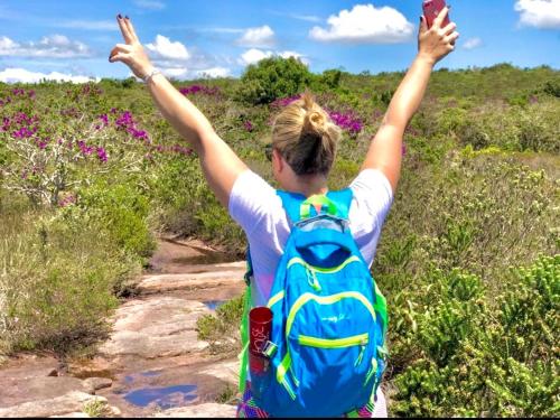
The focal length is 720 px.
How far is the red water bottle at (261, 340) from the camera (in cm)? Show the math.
Endpoints: (260, 306), (260, 372)
Actual size ≈ 17.8 cm
Apparent size = 372 - 306 = 66 px
Distance from the camera = focal length · actual size / apparent size = 720 · 17.8 / 66 = 194.2 cm
